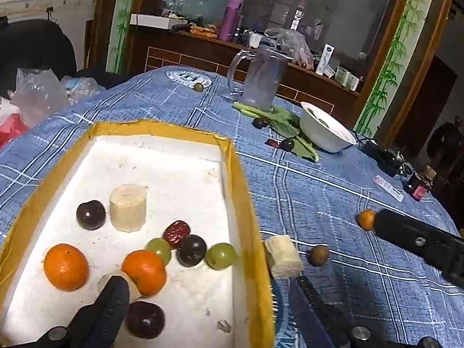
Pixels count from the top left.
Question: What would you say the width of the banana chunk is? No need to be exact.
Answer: About 34 mm.

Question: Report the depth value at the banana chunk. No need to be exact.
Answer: About 223 mm.

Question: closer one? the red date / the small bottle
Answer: The red date.

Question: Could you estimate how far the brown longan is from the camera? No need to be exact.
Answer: About 258 mm.

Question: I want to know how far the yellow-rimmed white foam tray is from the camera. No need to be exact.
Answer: About 228 mm.

